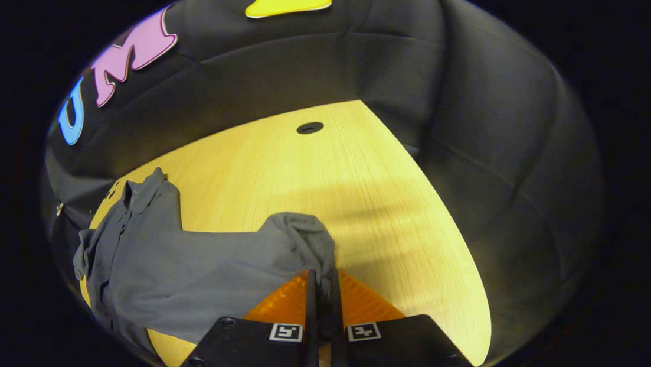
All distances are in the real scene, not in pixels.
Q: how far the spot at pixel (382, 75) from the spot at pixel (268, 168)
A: 36.3 centimeters
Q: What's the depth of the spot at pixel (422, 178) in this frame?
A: 21.2 centimeters
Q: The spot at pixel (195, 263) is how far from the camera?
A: 16.0 centimeters
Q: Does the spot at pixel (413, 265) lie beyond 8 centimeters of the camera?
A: Yes
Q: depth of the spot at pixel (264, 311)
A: 7.4 centimeters
